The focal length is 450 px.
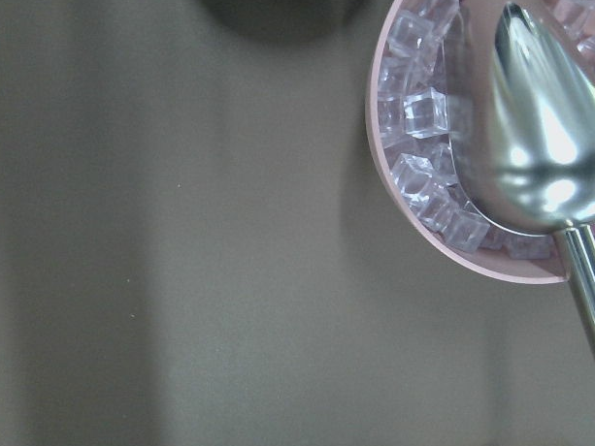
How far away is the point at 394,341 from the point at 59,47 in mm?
312

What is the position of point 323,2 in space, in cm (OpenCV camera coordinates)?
(1.8, -15.2, 30.6)

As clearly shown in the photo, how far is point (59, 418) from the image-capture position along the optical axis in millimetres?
318

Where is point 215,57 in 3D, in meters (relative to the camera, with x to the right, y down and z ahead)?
(-0.055, -0.112, 0.302)

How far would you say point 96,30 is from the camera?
291mm

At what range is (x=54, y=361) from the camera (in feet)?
1.03

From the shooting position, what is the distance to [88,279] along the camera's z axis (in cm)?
31.0

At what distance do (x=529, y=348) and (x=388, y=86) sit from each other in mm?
246

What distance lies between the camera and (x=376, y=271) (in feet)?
1.10

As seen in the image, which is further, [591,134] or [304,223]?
[304,223]

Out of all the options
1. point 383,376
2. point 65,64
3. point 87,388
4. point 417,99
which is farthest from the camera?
point 383,376

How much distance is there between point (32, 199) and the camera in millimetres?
299

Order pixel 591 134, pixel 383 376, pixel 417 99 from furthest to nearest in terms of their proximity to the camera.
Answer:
pixel 383 376
pixel 417 99
pixel 591 134

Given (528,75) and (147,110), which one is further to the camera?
(147,110)

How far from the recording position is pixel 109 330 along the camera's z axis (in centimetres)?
31.5

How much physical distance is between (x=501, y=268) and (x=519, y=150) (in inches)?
2.59

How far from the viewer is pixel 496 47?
24.9 centimetres

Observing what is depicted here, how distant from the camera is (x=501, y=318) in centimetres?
35.3

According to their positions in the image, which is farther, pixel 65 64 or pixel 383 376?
pixel 383 376

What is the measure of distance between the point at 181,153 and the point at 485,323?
10.39 inches

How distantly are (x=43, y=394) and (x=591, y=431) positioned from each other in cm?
43.5

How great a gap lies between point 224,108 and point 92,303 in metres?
0.16

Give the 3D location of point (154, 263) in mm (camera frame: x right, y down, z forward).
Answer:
(-100, 28, 314)
